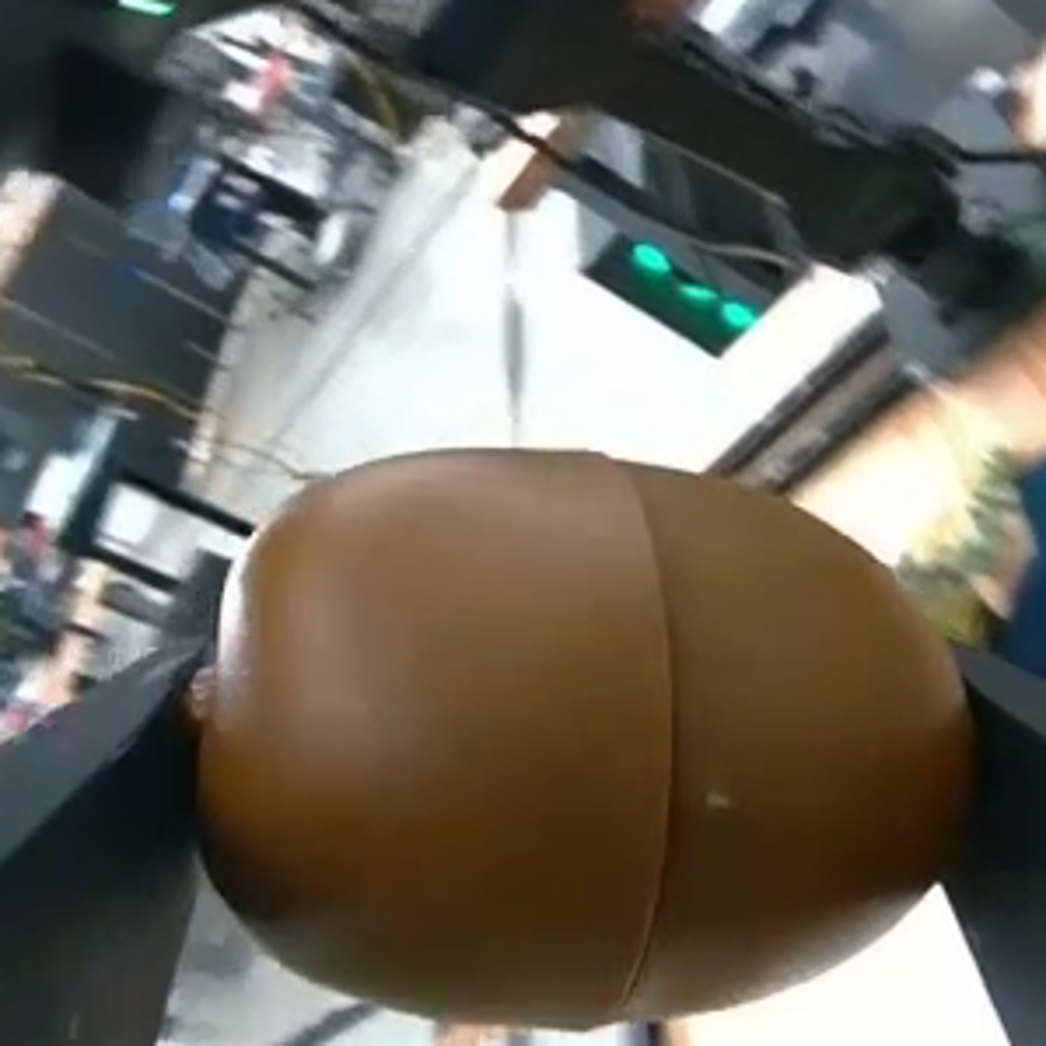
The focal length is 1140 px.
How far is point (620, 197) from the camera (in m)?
1.90
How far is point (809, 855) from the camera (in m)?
0.08
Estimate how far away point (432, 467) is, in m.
0.09
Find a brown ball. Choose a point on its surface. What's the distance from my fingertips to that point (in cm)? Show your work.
Where the fingertips would meet: at (587, 701), depth ≈ 11.0 cm
Brown ball: at (589, 732), depth ≈ 7.9 cm
Forward = object depth − fingertip depth = 7.9 − 11.0 = -3.1 cm
Right of the fingertips ≈ -0.3 cm
Down from the fingertips ≈ -0.3 cm
Total distance = √(forward² + right² + down²) = √((-3.1)² + (-0.3)² + (-0.3)²) = 3.1 cm
